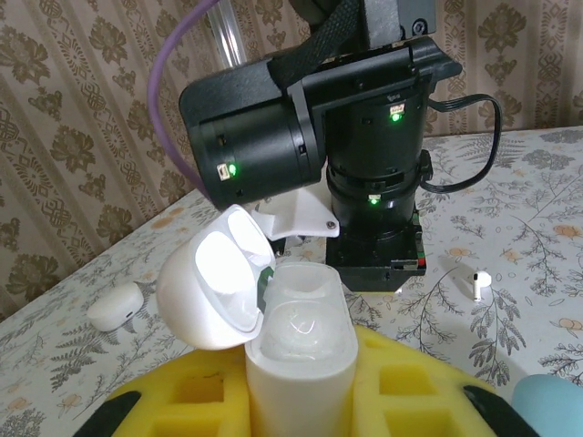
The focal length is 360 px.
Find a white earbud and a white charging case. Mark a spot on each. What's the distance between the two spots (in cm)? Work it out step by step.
White earbud: at (483, 279), depth ≈ 30.3 cm
White charging case: at (114, 309), depth ≈ 38.0 cm
Offset across the image ≈ 35.9 cm
Depth offset = 38.0 - 30.3 = 7.7 cm
Straight-line distance = sqrt(offset across the image^2 + depth offset^2) = sqrt(35.9^2 + 7.7^2) = 36.7 cm
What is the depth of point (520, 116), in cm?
63.1
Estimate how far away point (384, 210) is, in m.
0.217
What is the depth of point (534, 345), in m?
0.250
